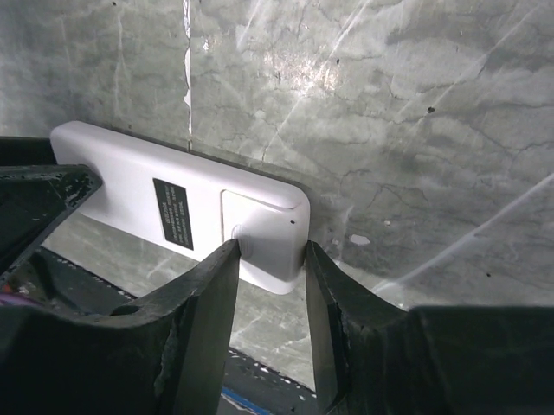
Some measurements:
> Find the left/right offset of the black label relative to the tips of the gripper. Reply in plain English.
For the black label: 4.3 cm to the left.
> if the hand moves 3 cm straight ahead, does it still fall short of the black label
no
